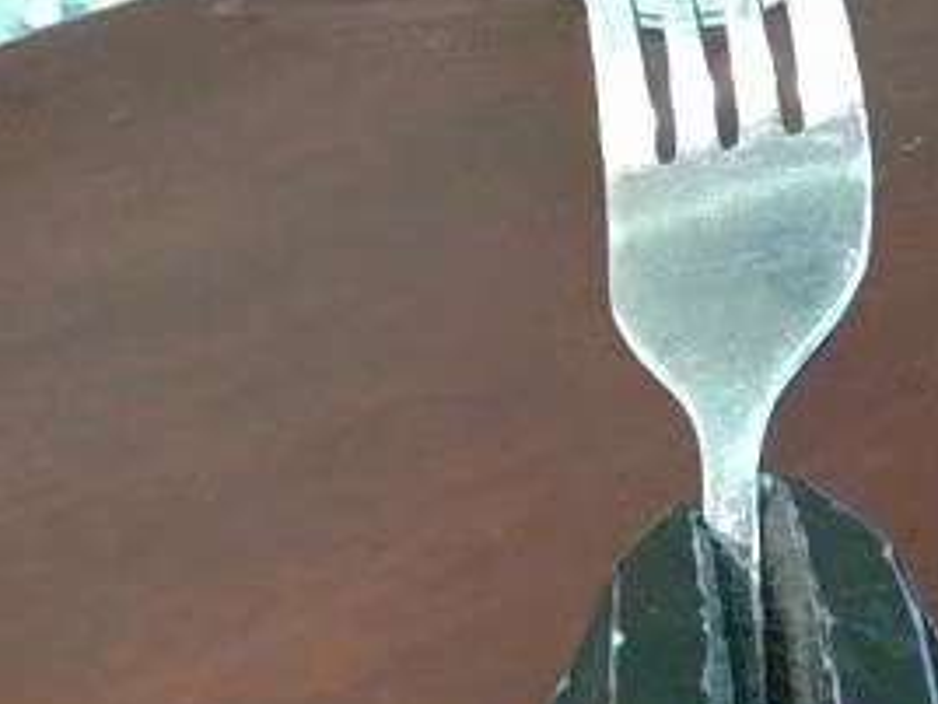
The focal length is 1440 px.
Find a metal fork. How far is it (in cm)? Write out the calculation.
Location: (740, 239)
Edge pixels: (603, 159), (865, 133)
Span in pixels = sqrt((865 - 603)^2 + (159 - 133)^2) = 263 px
Actual span: about 2.5 cm
Distance = focal length * actual span / span in pixels = 1440 * 2.5 / 263 = 13.7 cm
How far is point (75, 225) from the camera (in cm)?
38.1
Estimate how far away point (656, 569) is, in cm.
9.3
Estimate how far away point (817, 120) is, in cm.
13.7
